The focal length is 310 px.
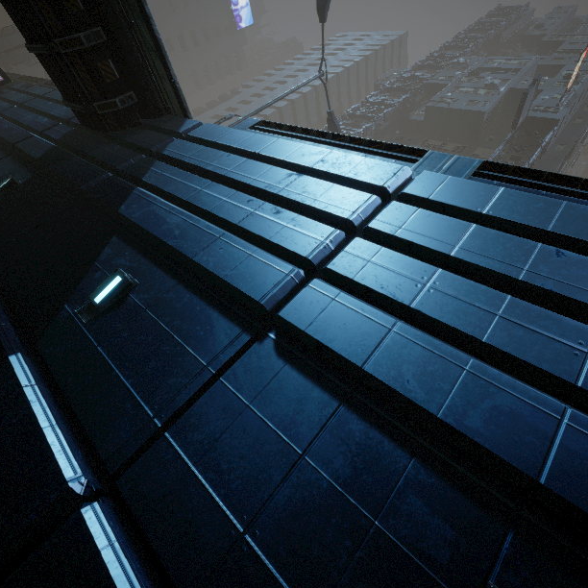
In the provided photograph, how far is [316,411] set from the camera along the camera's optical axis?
3012 mm

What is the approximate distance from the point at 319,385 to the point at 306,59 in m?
77.2

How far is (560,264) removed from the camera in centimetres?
336

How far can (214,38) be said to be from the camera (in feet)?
217

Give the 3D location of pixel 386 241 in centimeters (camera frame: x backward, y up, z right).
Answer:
(-420, 71, 127)

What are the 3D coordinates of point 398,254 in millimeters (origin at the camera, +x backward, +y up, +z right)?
(-3896, 504, 1323)

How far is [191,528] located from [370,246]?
140 inches

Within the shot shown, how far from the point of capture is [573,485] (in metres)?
2.14

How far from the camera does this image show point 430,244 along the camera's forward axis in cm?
390

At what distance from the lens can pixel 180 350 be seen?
3.80 m

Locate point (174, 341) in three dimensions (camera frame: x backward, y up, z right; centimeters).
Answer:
(-390, -61, -152)

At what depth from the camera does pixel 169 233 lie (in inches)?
202

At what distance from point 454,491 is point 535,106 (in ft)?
127

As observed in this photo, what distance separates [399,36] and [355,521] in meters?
82.5

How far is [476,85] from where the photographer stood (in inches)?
1327

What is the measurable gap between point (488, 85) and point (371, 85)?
1409 inches

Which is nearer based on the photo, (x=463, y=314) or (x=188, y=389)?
(x=463, y=314)

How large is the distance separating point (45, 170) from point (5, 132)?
212 inches

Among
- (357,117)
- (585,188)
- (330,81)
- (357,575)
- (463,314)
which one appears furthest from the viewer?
(330,81)

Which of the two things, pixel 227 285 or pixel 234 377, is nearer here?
pixel 234 377

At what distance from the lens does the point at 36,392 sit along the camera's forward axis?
3588mm

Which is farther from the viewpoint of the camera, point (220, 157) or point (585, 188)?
point (220, 157)

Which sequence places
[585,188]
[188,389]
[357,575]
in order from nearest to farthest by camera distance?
[357,575]
[188,389]
[585,188]
